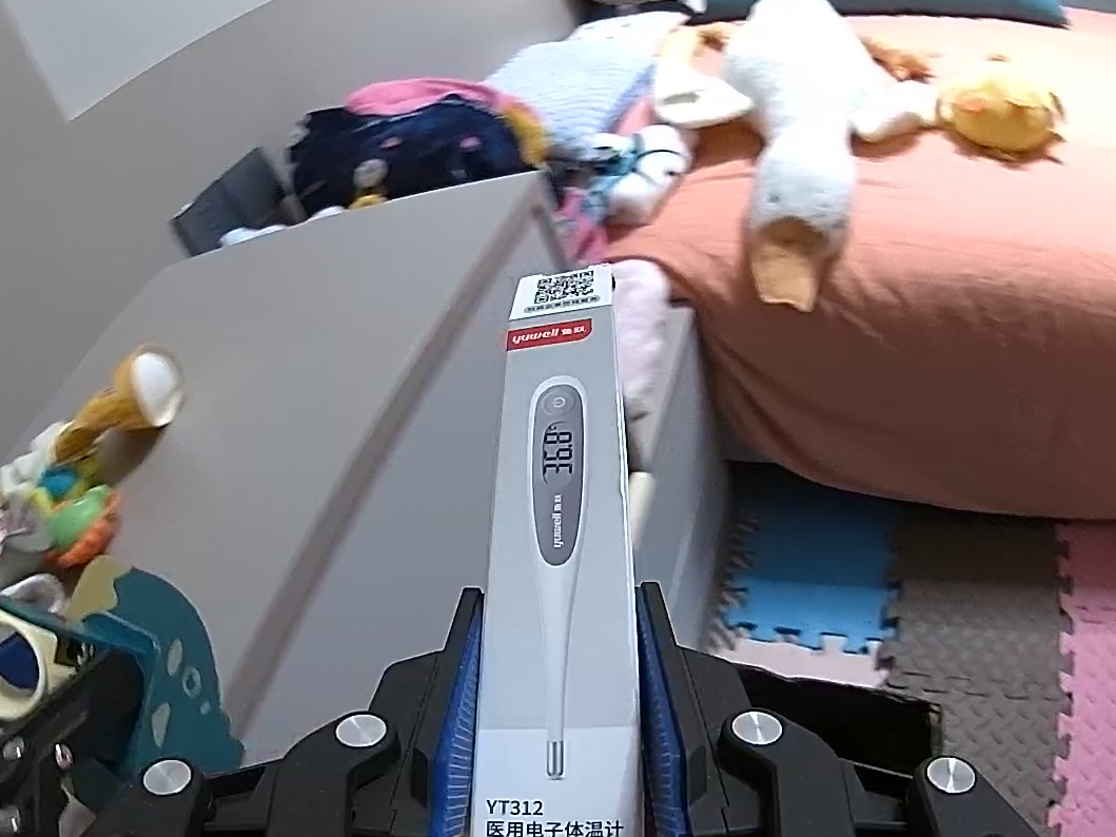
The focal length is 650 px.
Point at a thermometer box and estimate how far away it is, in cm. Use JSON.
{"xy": [558, 743], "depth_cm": 9.1}
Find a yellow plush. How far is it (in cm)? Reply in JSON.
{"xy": [996, 105], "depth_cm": 71.1}
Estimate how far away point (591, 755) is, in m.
0.089
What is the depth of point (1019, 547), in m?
0.820
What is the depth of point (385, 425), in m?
0.293
